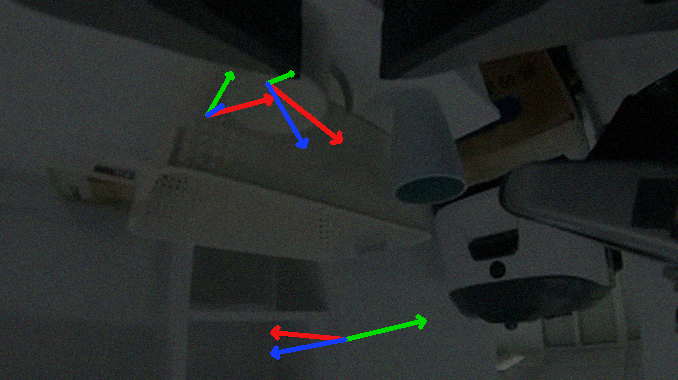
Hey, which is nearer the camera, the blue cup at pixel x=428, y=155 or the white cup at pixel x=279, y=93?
I'd say the white cup.

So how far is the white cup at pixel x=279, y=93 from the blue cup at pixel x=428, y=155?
It's about 156mm.

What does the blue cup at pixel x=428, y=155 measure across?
68mm wide.

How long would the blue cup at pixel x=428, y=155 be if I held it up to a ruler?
close to 132mm

